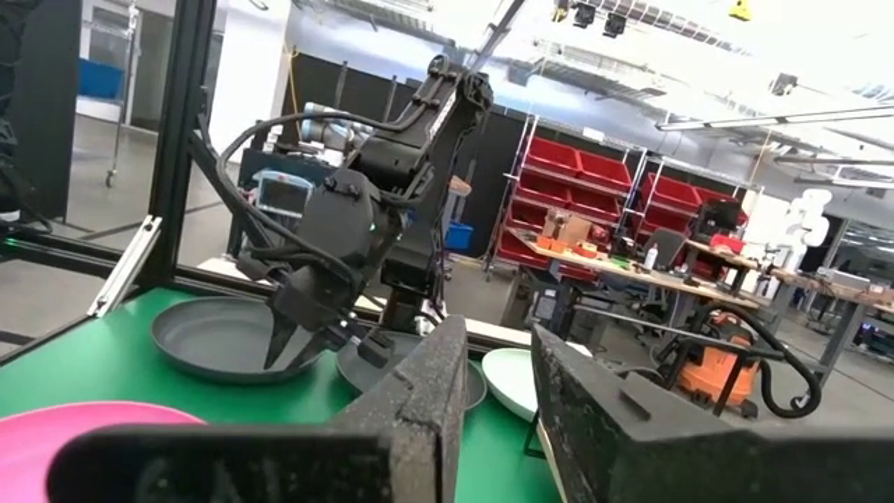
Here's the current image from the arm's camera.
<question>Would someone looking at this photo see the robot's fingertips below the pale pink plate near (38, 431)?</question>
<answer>No.</answer>
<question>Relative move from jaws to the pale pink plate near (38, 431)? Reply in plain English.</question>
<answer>Looks like 0.301 metres to the left, 0.173 metres down and 0.154 metres forward.</answer>
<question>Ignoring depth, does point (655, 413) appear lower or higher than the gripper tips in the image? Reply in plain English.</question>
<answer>Point (655, 413) is lower in the image.</answer>
